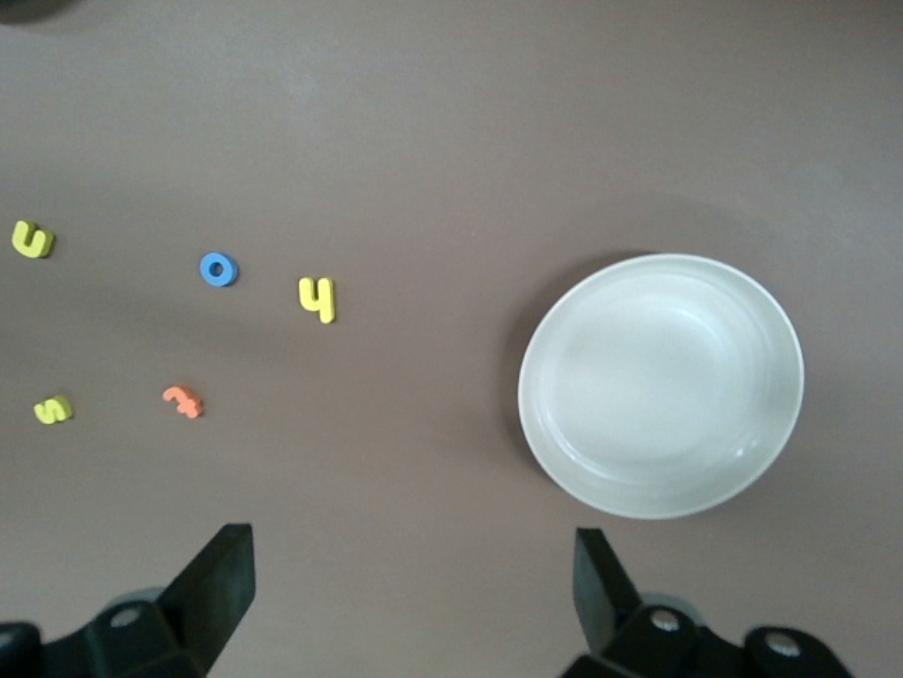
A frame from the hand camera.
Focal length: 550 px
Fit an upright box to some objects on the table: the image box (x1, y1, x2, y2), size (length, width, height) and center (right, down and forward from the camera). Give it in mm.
- white plate: [519, 254, 804, 518], [194, 192, 23], [149, 38, 400] mm

